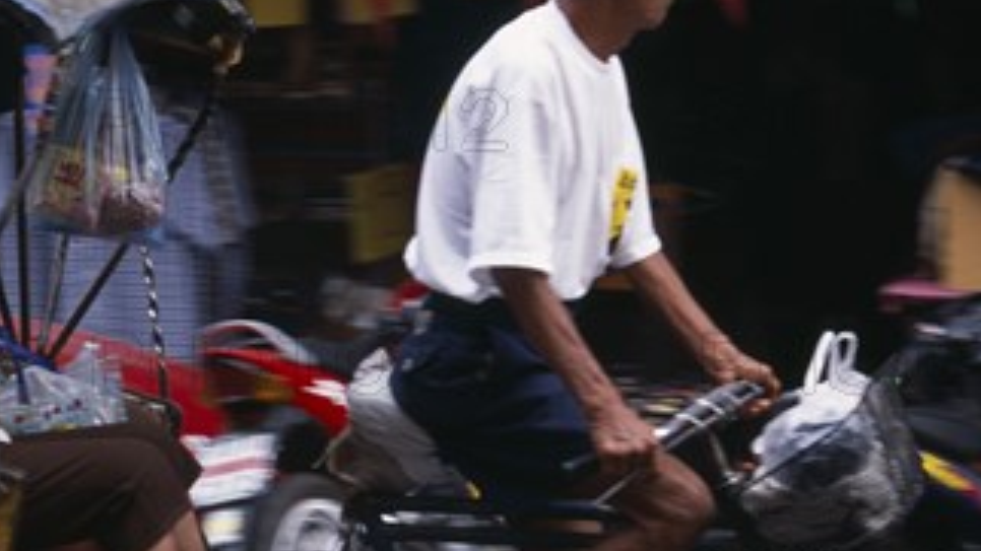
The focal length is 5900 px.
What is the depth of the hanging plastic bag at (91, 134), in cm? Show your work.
Edges: (123, 29), (81, 235)
True size: about 34.5 cm
Size in pixels = sqrt((123 - 81)^2 + (235 - 29)^2) = 210 px
Depth = focal length * true size / size in pixels = 5900 * 34.5 / 210 = 969.3 cm
